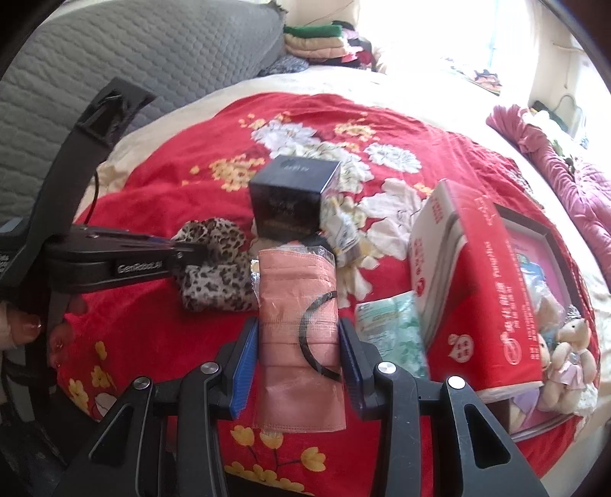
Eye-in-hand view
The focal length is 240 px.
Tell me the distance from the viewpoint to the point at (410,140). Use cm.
43.7 cm
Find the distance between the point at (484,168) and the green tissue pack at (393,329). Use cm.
47.8 cm
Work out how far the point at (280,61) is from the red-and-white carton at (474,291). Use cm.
169.4 cm
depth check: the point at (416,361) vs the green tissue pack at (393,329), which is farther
the green tissue pack at (393,329)
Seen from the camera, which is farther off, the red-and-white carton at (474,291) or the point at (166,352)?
the point at (166,352)
